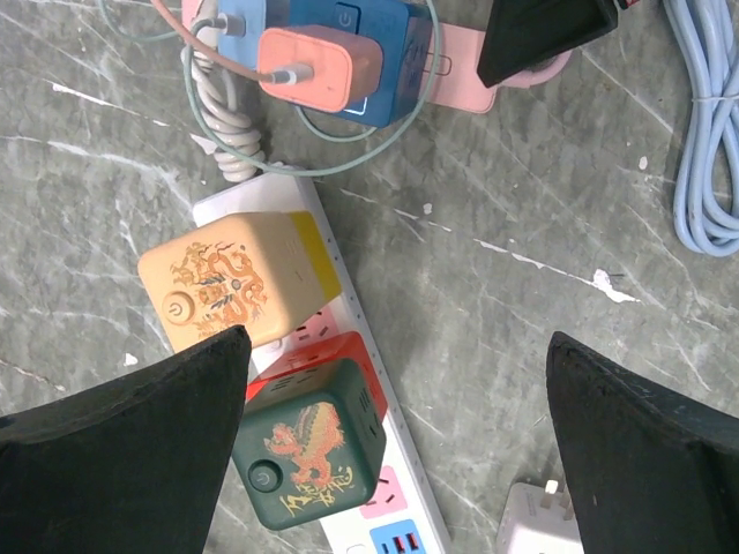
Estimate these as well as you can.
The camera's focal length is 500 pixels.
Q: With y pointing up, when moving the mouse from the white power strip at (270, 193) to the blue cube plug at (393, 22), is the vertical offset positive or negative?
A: positive
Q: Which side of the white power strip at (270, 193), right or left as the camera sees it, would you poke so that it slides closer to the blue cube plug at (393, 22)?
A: left
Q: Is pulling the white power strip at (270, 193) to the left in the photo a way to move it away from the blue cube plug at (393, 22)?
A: yes
